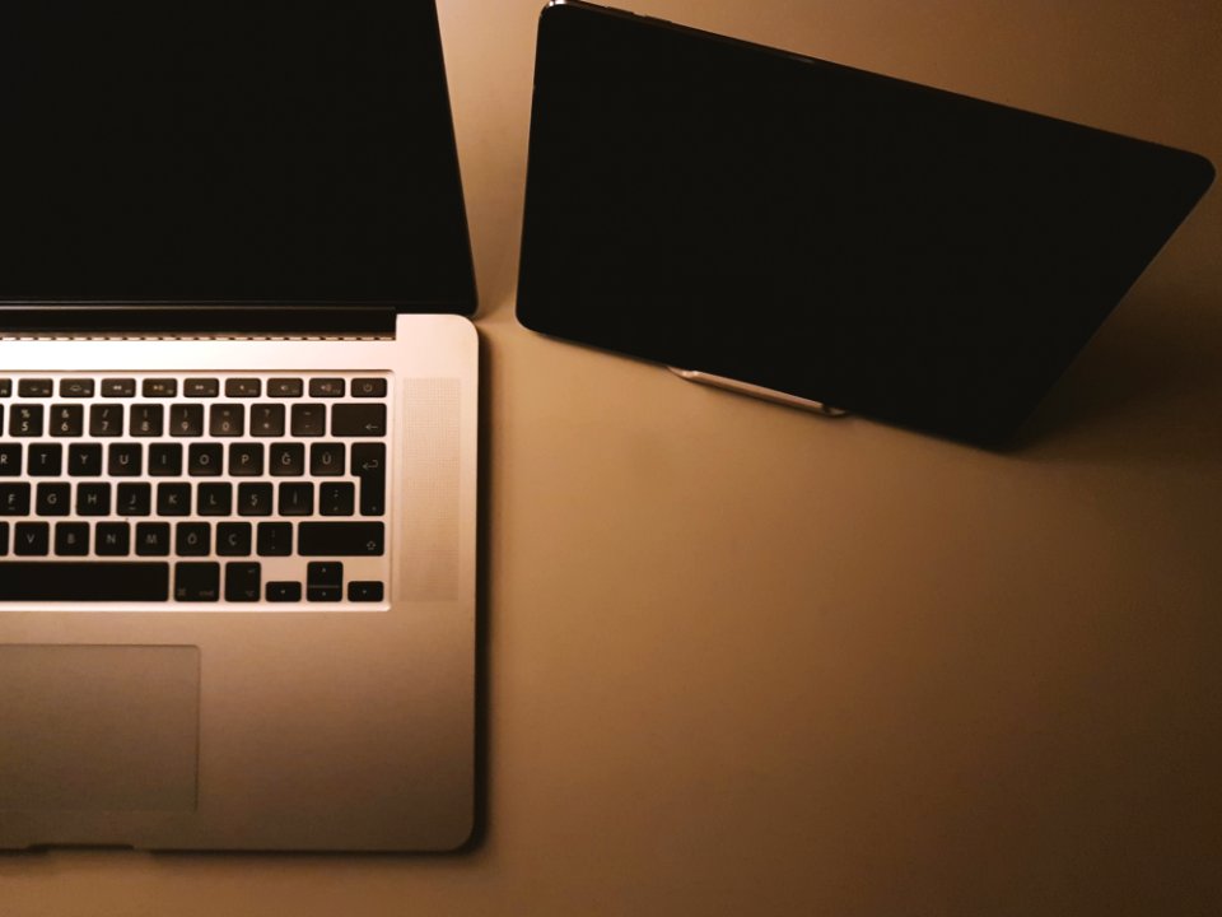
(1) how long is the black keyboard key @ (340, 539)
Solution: 1.6 inches
